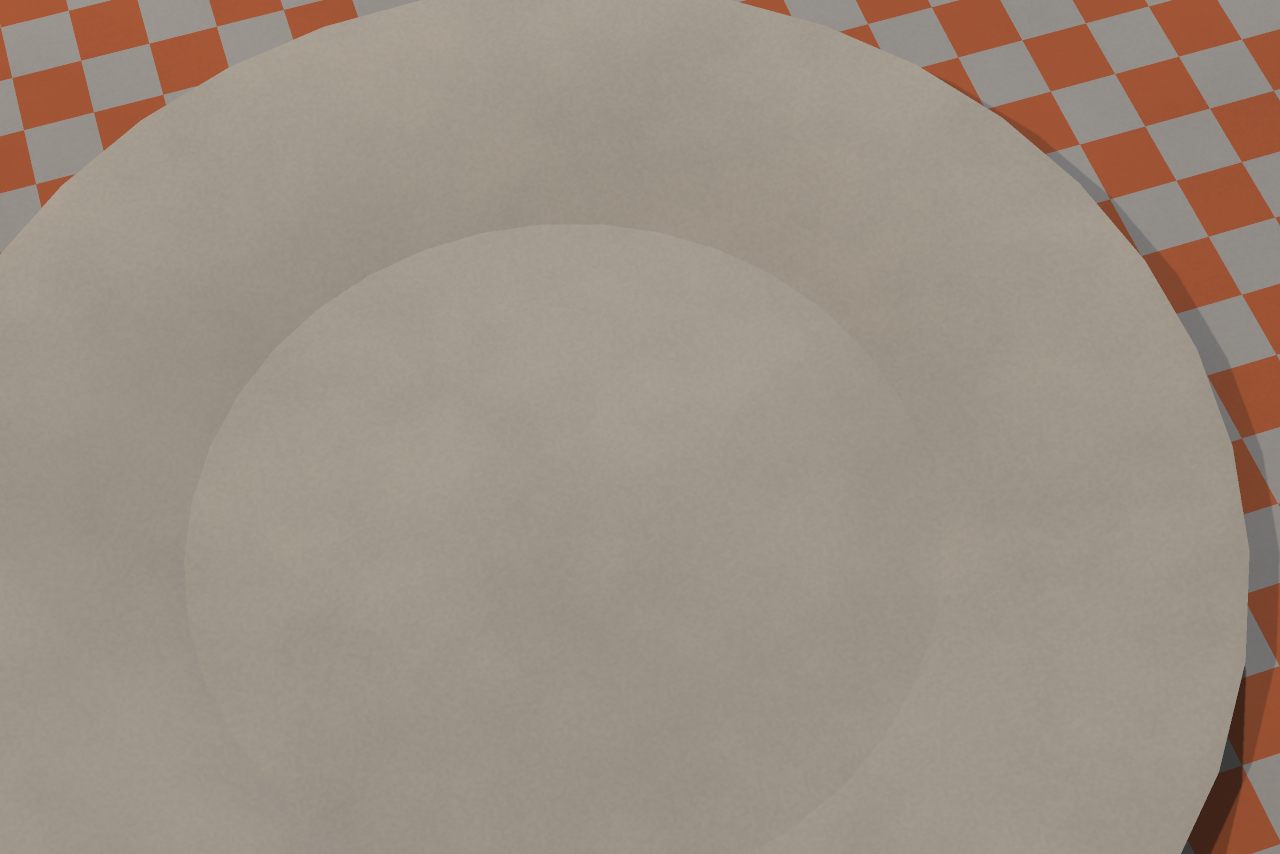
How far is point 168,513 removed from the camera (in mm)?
333

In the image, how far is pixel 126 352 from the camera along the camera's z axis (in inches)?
13.47

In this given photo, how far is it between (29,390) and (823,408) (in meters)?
0.130

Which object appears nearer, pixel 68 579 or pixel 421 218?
pixel 68 579

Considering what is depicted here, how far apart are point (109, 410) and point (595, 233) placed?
88 millimetres

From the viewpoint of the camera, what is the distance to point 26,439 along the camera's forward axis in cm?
33.2

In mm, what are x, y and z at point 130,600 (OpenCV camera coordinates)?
(-80, 27, 323)

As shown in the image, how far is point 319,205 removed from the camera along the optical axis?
0.358 metres

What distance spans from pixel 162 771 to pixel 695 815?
3.14 inches

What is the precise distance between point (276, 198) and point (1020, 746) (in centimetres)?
15.7

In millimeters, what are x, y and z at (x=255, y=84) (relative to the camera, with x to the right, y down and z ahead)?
(-68, -61, 365)

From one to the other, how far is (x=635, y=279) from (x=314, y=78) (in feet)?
0.225

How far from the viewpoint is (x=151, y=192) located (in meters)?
0.355

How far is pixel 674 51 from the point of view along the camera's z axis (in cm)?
37.0

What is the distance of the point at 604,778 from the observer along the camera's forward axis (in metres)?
0.311

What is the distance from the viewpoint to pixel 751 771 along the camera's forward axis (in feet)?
1.020

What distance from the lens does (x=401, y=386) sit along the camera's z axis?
346 millimetres

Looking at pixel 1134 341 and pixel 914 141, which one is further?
pixel 914 141

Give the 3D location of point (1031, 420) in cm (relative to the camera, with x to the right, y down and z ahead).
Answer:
(6.4, -0.1, 33.4)

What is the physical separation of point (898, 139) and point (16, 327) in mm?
153

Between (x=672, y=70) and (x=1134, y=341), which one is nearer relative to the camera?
(x=1134, y=341)
